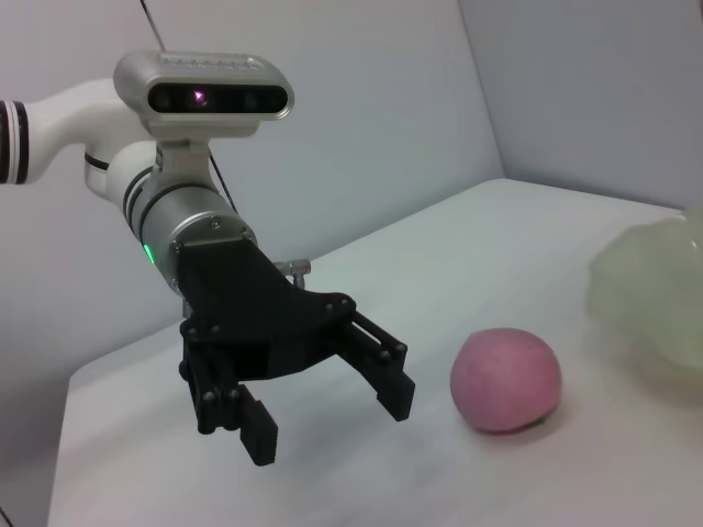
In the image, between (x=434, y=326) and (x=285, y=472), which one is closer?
(x=285, y=472)

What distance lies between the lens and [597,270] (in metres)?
0.44

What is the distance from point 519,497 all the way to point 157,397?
38.2 cm

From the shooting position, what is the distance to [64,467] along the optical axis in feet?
1.85

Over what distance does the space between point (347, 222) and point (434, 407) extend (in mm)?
458

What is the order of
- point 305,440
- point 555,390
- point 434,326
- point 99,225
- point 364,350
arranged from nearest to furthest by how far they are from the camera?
1. point 364,350
2. point 555,390
3. point 305,440
4. point 434,326
5. point 99,225

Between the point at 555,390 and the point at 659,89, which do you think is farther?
the point at 659,89

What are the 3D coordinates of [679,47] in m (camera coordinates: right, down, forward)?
(0.258, -0.175, 0.541)

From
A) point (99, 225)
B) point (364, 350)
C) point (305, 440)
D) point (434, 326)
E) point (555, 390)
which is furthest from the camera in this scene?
point (99, 225)

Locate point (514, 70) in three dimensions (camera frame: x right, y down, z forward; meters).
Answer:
(0.186, -0.232, 0.798)

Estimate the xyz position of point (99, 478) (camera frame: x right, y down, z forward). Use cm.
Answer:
(-20.2, 16.6, 52.4)

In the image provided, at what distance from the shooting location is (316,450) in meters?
0.46

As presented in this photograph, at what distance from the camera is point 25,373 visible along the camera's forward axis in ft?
2.54

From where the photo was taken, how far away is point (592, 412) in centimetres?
39.6

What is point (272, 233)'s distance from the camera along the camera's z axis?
0.85 meters

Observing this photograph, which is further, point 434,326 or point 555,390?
point 434,326

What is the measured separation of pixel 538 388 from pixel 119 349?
550mm

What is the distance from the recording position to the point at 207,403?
0.29 meters

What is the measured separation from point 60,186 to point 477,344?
54.9 cm

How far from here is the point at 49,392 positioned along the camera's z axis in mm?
788

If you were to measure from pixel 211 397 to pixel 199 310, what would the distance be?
1.97 inches

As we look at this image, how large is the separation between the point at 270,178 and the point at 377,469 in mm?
496

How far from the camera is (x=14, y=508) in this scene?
2.636ft
